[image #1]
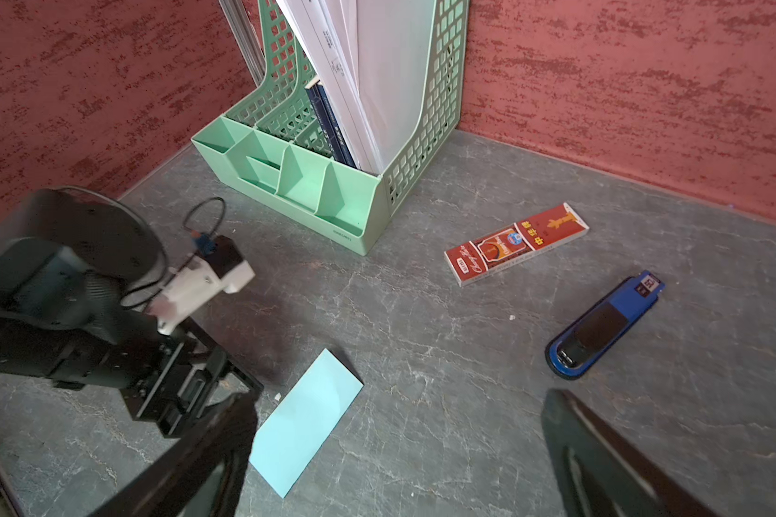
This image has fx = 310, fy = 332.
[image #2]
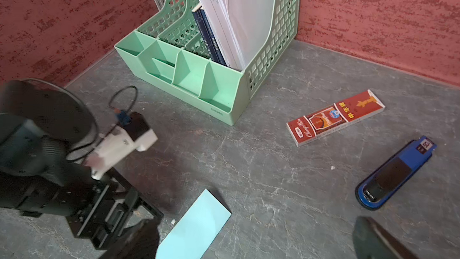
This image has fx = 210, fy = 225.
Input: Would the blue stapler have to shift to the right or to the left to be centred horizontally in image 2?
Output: Left.
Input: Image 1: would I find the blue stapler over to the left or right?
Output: Right.
